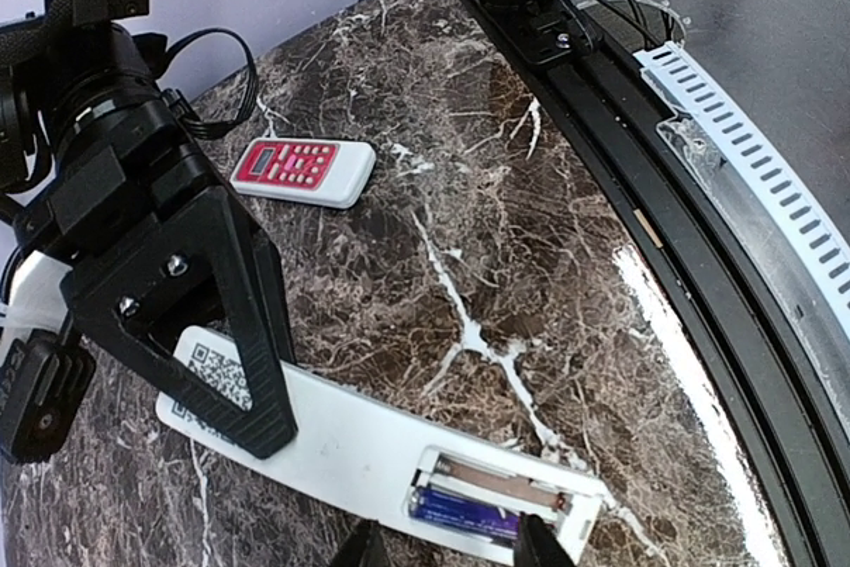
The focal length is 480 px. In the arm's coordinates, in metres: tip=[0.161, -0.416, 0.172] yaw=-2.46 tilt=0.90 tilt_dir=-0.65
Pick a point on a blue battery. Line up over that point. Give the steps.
Blue battery: at (432, 505)
Spot straight below the gripper: (495, 524)
Error right in the picture ≈ -0.017 m
Error up in the picture ≈ 0.006 m
Picture right, in the arm's axes = (cos(yaw), sin(yaw)) = (cos(-2.46), sin(-2.46)) = (-0.777, -0.630)
Picture up, in the arm's axes = (-sin(yaw), cos(yaw)) = (0.630, -0.777)
Move = error right · picture right + error up · picture up = -0.017 · (-0.777, -0.630) + 0.006 · (0.630, -0.777) = (0.017, 0.006) m
Target = tip + move = (0.161, -0.416) + (0.017, 0.006) = (0.178, -0.410) m
Distance to move = √(0.017² + 0.006²) = 0.018 m
Lined up before moving (within 0.02 m)? 0.018 < 0.02, so yes
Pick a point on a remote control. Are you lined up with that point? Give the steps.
Remote control: at (324, 173)
Spot straight below the gripper: (495, 524)
Error right in the picture ≈ -0.135 m
Error up in the picture ≈ 0.236 m
Picture right, in the arm's axes = (cos(yaw), sin(yaw)) = (cos(-2.46), sin(-2.46)) = (-0.777, -0.630)
Picture up, in the arm's axes = (-sin(yaw), cos(yaw)) = (0.630, -0.777)
Move = error right · picture right + error up · picture up = -0.135 · (-0.777, -0.630) + 0.236 · (0.630, -0.777) = (0.254, -0.098) m
Target = tip + move = (0.161, -0.416) + (0.254, -0.098) = (0.415, -0.514) m
Distance to move = √(0.254² + (-0.098)²) = 0.272 m
Lined up (within 0.02 m)? 0.272 ≥ 0.02, so no
